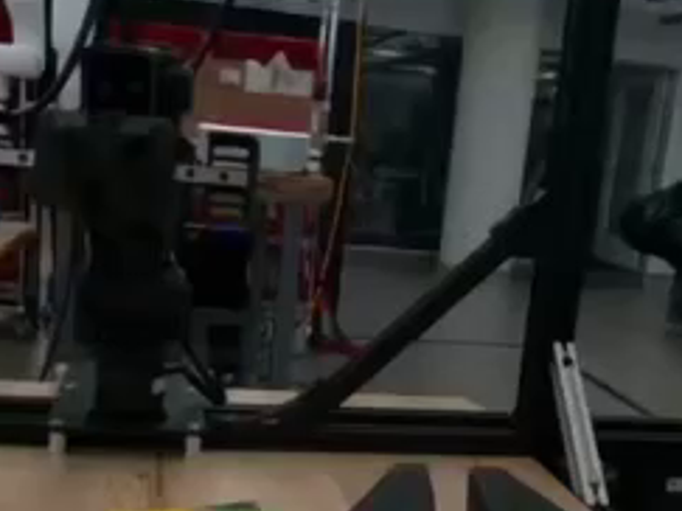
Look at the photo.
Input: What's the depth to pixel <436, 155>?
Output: about 5.09 m
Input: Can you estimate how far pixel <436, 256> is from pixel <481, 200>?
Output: about 0.40 m
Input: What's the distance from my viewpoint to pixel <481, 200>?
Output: about 5.08 m
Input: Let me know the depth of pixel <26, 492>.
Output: about 0.64 m
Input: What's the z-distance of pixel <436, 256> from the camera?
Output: about 5.11 m
